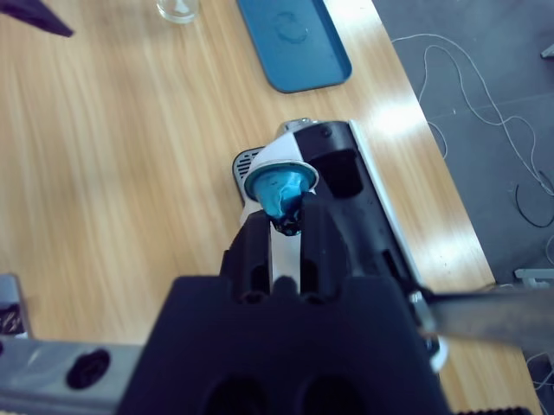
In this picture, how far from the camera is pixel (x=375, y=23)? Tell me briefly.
52.8 centimeters from the camera.
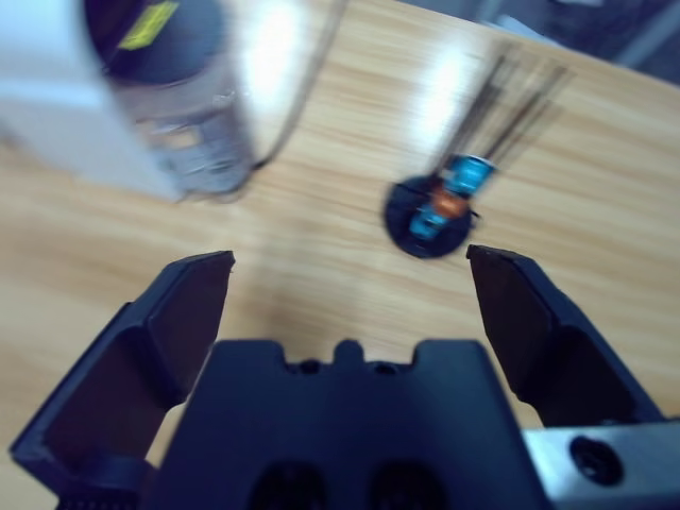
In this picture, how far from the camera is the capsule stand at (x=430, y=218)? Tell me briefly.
30.6 centimeters from the camera.
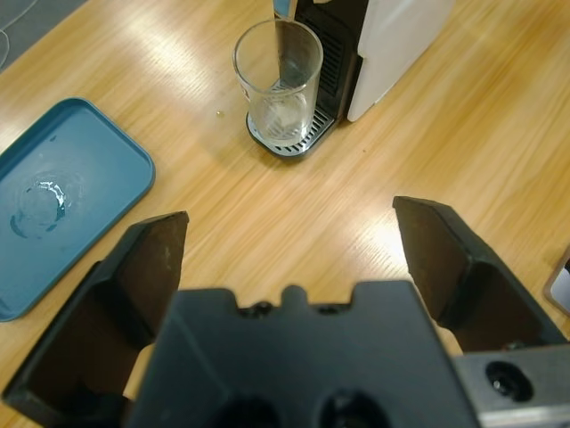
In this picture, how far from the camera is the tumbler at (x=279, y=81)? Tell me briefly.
29.5 centimeters from the camera.
